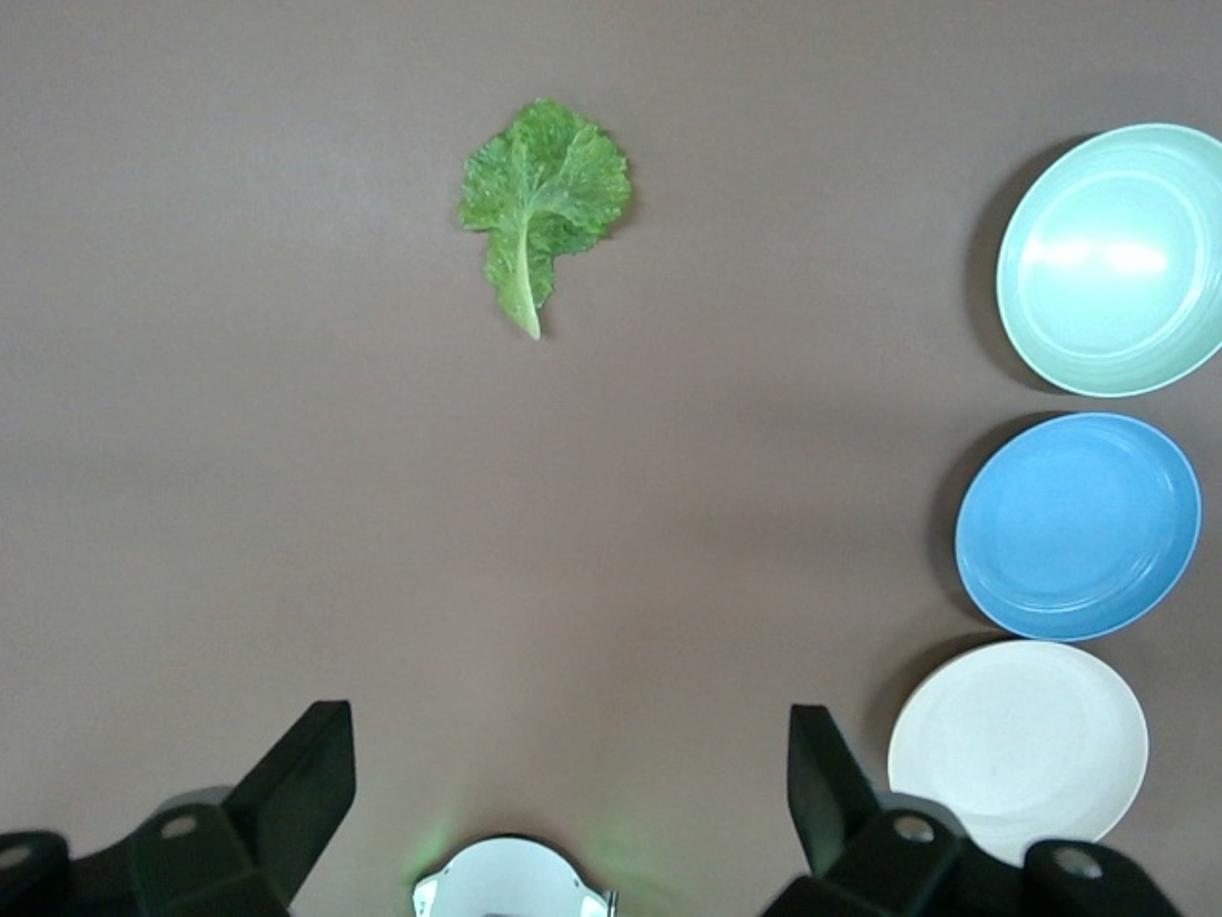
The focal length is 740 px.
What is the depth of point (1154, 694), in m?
0.661
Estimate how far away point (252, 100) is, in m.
0.557
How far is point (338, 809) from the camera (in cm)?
14.4
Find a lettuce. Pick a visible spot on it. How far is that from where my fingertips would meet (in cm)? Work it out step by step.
Where the fingertips would meet: at (570, 746), depth: about 16.4 cm
Lettuce: at (545, 186), depth: about 56.2 cm
Ahead = object depth - fingertip depth = 56.2 - 16.4 = 39.8 cm
Right of the fingertips: about -4.4 cm
Down from the fingertips: about -27.6 cm
Total distance = sqrt(ahead^2 + right^2 + down^2) = sqrt(39.8^2 + (-4.4)^2 + (-27.6)^2) = 48.6 cm
